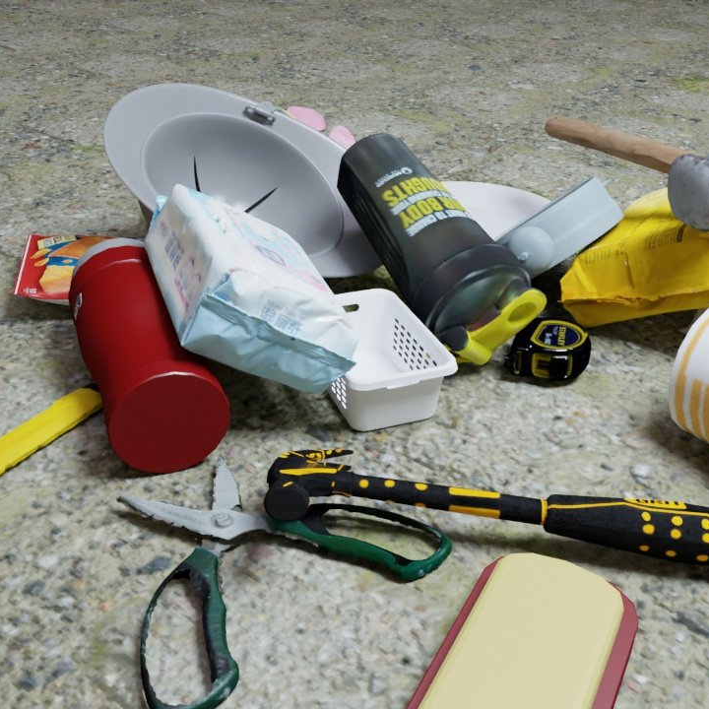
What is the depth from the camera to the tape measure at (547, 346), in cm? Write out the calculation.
Opposite edges: (505, 355), (590, 355)
Physical span across the line of sight ≈ 6.5 cm
Span in the image = 590 - 505 = 85 px
Focal length ≈ 900 px
Distance from the camera = focal length · physical span / span in the image = 900 · 6.5 / 85 = 68.8 cm
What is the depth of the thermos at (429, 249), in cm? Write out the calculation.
Opposite edges: (345, 150), (515, 334)
Physical span across the line of sight ≈ 20.3 cm
Span in the image = √((515 - 345)² + (334 - 150)²) = 251 px
Distance from the camera = focal length · physical span / span in the image = 900 · 20.3 / 251 = 72.8 cm
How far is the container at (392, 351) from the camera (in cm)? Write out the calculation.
Opposite edges: (382, 288), (382, 428)
Physical span across the line of sight ≈ 10.2 cm
Span in the image = 428 - 288 = 140 px
Distance from the camera = focal length · physical span / span in the image = 900 · 10.2 / 140 = 65.6 cm
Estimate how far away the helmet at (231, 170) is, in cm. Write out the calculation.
Opposite edges: (105, 149), (370, 244)
Physical span across the line of sight ≈ 25.4 cm
Span in the image = √((370 - 105)² + (244 - 149)²) = 282 px
Distance from the camera = focal length · physical span / span in the image = 900 · 25.4 / 282 = 81.1 cm
